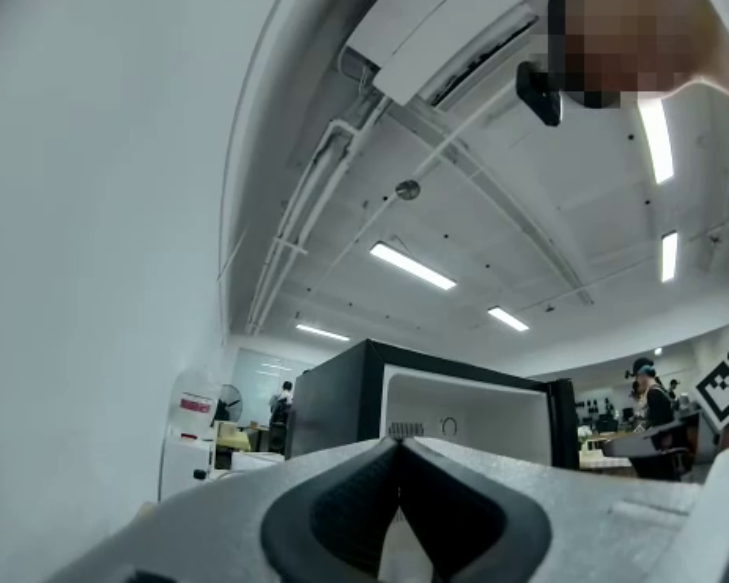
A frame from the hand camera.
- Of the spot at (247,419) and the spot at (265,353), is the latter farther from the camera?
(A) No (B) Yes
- (B) Yes
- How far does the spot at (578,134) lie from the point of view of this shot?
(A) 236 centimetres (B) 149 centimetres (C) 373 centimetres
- (B) 149 centimetres
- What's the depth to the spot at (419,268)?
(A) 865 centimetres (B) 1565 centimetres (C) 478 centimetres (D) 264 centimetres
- (D) 264 centimetres
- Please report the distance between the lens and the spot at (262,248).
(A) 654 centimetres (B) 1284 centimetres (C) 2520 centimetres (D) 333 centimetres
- (D) 333 centimetres
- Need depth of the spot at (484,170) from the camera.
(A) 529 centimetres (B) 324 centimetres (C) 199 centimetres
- (C) 199 centimetres
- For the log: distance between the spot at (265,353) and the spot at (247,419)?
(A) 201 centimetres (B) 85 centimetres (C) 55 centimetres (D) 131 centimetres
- (D) 131 centimetres
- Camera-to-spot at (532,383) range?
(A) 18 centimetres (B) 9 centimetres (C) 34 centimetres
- (C) 34 centimetres
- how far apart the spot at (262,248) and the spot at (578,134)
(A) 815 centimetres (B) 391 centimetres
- (B) 391 centimetres
